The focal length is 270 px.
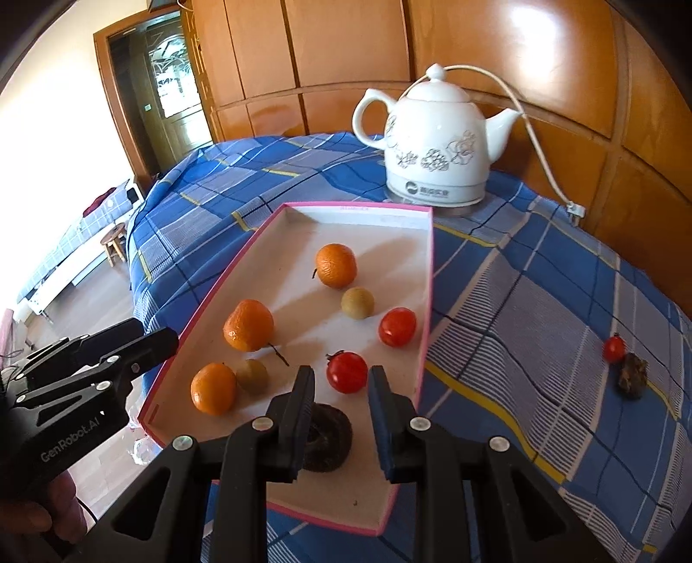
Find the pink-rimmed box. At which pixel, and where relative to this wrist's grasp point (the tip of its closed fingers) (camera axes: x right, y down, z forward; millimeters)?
(425,304), offset (63, -35, 63)

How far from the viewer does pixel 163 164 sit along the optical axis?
2.876m

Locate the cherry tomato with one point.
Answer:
(615, 349)

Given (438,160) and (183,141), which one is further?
(183,141)

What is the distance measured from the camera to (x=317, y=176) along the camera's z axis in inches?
15.69

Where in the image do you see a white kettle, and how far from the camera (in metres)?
[433,152], 0.259 metres

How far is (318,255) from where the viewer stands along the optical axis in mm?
235

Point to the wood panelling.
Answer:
(562, 65)

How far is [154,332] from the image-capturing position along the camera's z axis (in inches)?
4.90

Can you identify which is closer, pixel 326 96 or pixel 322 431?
pixel 322 431

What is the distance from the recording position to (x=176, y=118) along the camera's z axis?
101.06 inches

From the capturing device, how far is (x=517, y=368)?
164 millimetres

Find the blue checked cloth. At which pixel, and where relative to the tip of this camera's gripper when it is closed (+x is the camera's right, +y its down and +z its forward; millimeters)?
[518,304], offset (165, -35, 79)

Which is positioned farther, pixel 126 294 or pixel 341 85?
pixel 126 294

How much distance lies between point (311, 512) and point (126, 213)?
2.191 meters

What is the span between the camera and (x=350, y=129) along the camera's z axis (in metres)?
0.581

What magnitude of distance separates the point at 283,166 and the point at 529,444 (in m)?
0.602

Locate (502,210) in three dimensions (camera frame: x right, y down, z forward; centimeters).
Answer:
(23.2, -13.1, 31.3)

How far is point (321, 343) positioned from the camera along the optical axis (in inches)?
8.27

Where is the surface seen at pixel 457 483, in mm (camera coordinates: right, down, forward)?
(31, 47, 53)

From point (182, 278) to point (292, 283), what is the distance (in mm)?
156

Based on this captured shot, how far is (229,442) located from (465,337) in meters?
0.185
